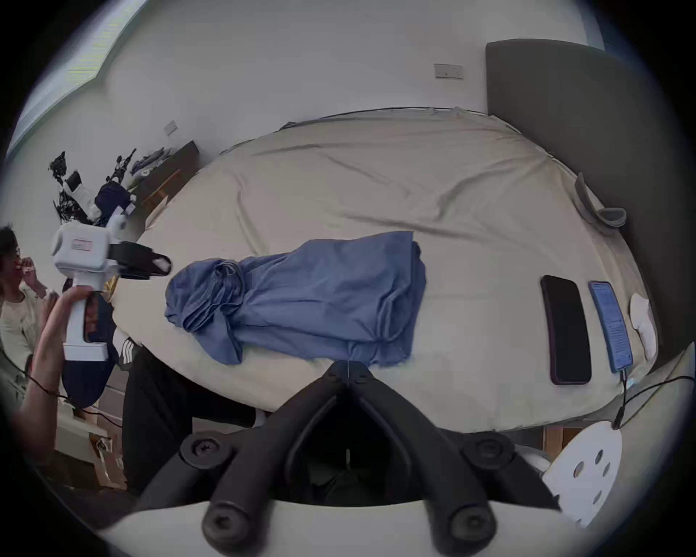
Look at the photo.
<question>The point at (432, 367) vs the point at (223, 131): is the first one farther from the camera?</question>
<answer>No</answer>
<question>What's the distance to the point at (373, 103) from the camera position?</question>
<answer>98.7 cm</answer>
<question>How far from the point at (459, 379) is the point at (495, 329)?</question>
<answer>7.7 cm</answer>
